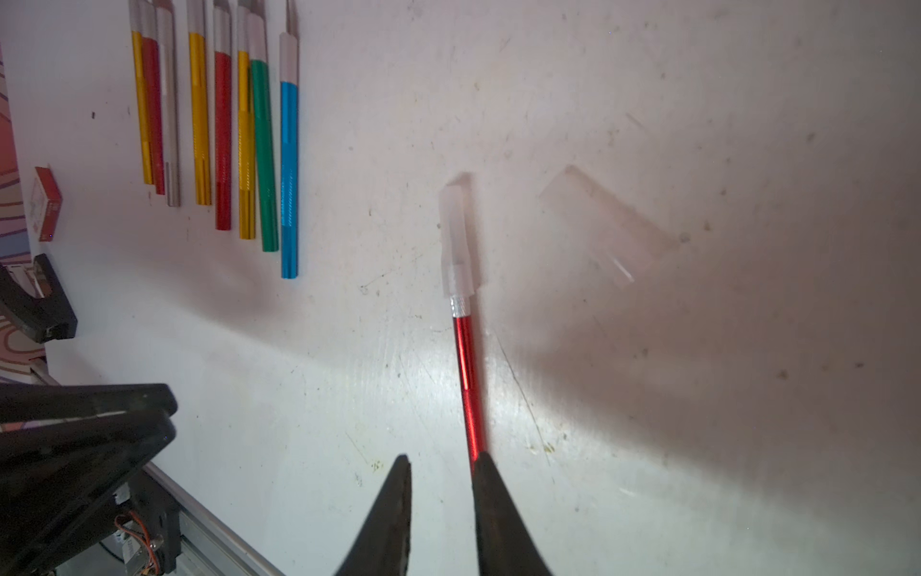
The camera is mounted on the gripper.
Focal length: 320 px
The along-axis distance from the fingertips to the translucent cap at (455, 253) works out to 2.5 inches.
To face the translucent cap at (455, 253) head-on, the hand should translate 0.1 inches right and 1.6 inches up.
